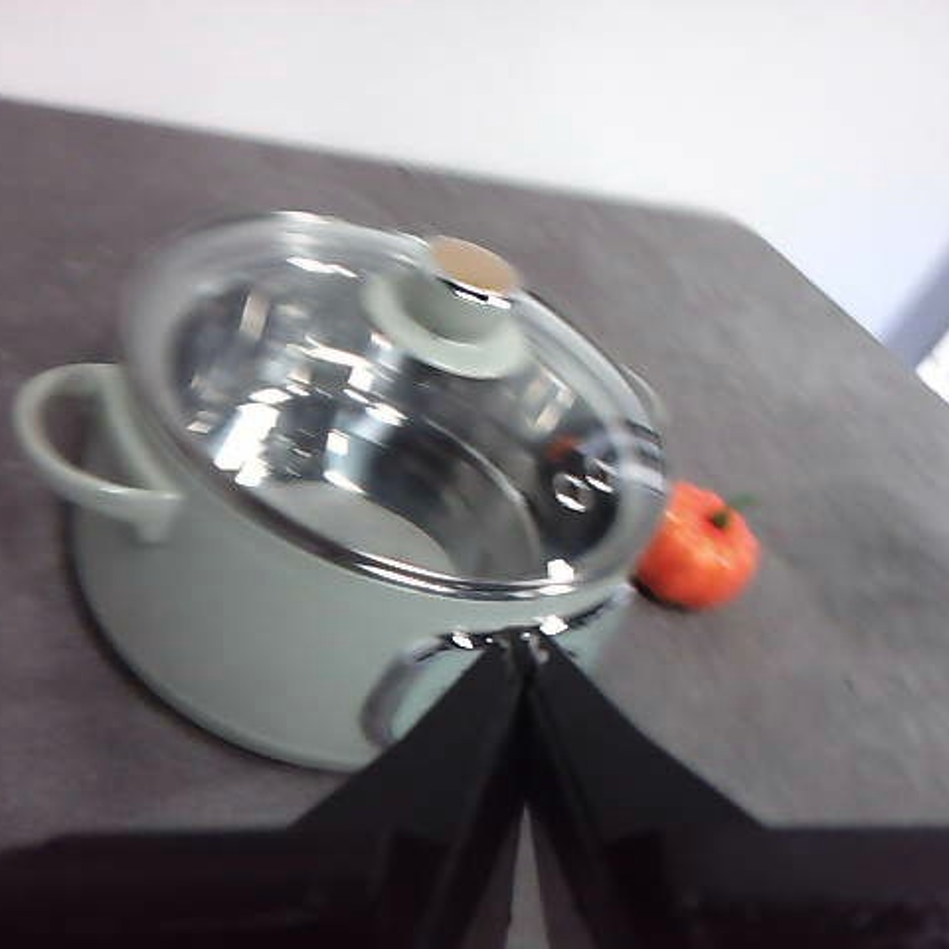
Q: Moving forward 60 centimetres along where it's aimed, does the hand stay short of the pumpkin seen at <696, 560>? Return JSON.
A: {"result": false}
Q: Please say distance from gripper finger tip until the pot seen at <273, 655>. I need it in centimetres. Return JSON.
A: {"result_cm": 21.4}
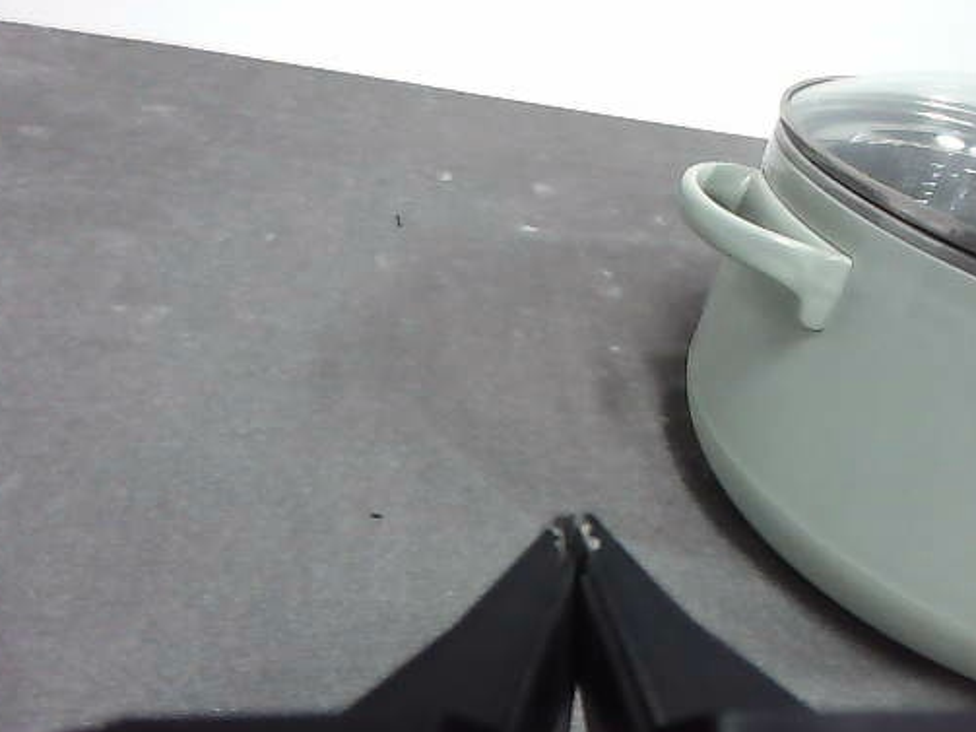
Q: Moving forward 18 centimetres along where it's aimed, does the hand stay short of the pot seen at <932, 424>? Return JSON.
A: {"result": false}
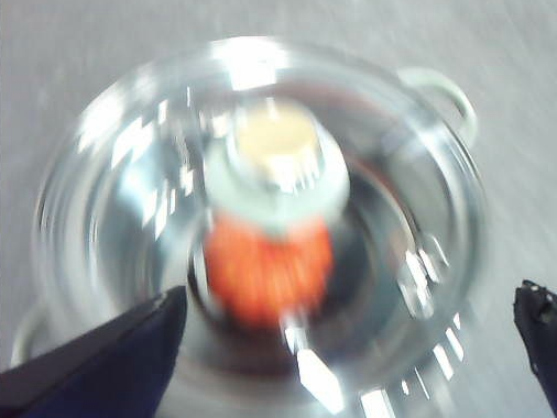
Q: Moving forward 30 centimetres along where it's aimed, does the hand stay short of the orange pumpkin seen at <263, 271>? Return JSON.
A: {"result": false}
